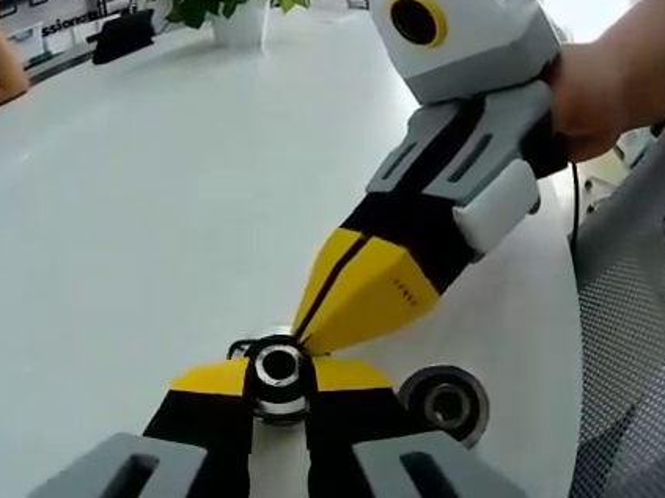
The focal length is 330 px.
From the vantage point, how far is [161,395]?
129 millimetres

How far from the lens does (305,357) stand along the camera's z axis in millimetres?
129

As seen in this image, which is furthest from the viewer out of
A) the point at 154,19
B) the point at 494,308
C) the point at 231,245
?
the point at 154,19

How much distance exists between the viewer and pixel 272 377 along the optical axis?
0.128 meters

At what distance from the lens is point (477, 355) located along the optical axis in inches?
6.05

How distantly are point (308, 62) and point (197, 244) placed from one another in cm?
45.7

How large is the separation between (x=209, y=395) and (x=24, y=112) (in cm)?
74.8

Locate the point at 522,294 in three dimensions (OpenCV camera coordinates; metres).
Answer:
(0.117, 0.031, 0.181)

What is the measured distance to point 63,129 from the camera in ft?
1.105

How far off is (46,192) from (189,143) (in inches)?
6.21

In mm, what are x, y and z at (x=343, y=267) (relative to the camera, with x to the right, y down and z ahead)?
(4, 7, 120)

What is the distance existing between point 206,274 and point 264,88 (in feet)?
1.066

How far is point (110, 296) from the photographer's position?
16.3 cm

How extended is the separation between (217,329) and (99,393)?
71 millimetres

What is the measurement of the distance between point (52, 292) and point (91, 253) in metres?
0.041

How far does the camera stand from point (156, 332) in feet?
0.497

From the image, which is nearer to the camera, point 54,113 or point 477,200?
point 477,200

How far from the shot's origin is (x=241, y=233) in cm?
20.7

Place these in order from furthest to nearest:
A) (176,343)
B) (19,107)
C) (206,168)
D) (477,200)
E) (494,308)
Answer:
(19,107), (206,168), (494,308), (176,343), (477,200)

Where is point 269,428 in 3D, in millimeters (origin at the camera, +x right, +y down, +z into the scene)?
(-24, 77, 126)

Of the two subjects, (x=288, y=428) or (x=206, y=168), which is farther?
(x=206, y=168)

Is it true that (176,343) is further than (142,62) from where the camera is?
No

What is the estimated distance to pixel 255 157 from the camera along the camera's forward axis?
0.902 ft
